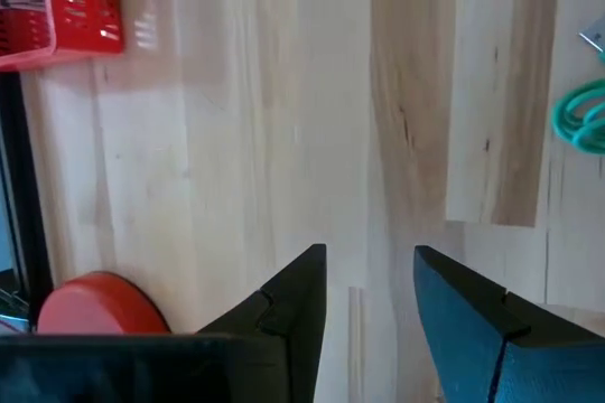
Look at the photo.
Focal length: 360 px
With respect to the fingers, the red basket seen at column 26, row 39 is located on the left.
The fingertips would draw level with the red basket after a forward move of 22.9 cm.
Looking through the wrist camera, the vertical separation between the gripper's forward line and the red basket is 8.3 cm up.
